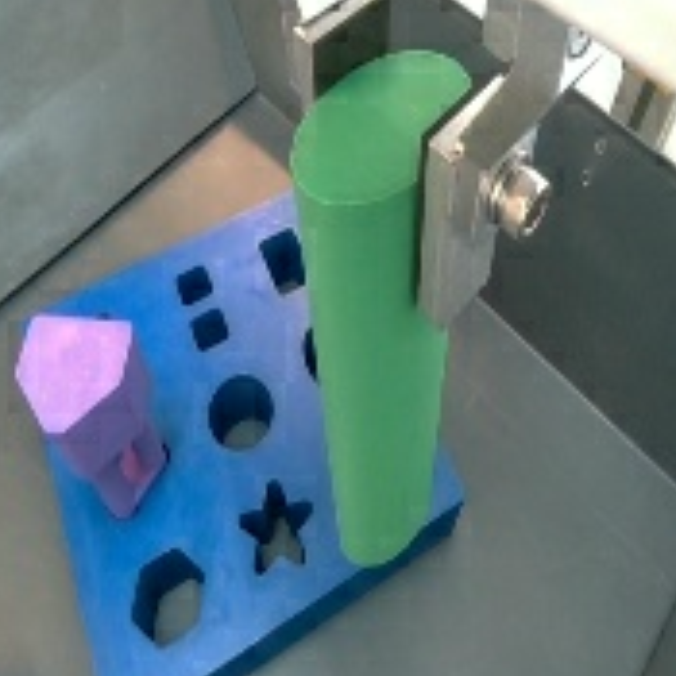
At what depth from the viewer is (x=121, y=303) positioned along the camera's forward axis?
17.42 inches

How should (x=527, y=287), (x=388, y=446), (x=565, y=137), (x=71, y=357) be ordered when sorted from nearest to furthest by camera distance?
1. (x=388, y=446)
2. (x=71, y=357)
3. (x=565, y=137)
4. (x=527, y=287)

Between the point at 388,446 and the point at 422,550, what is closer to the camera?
the point at 388,446

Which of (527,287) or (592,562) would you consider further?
(527,287)

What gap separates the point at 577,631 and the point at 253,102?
453mm

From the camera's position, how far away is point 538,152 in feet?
1.397

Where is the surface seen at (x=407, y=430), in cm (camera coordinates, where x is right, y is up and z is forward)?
(2.0, -2.0, 17.6)

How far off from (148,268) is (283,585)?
0.683 ft

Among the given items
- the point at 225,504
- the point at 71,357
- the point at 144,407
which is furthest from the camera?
the point at 225,504

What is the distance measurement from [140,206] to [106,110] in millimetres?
68

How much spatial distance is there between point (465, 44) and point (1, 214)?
377mm

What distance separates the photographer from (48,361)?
0.999 ft

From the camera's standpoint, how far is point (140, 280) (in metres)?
0.451

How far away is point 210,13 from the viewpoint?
22.84 inches

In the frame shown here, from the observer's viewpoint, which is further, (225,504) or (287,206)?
(287,206)

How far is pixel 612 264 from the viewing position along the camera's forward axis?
0.417 metres

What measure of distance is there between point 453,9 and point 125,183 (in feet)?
0.994

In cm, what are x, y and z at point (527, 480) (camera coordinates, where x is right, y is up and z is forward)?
(14.0, -8.0, 43.9)

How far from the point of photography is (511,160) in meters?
0.105

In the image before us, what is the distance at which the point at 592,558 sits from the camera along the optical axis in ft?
1.363

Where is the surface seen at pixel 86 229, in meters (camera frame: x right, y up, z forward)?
(-0.215, 0.070, 0.528)

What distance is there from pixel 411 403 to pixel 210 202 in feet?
1.359

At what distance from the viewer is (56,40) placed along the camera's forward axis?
51.4cm
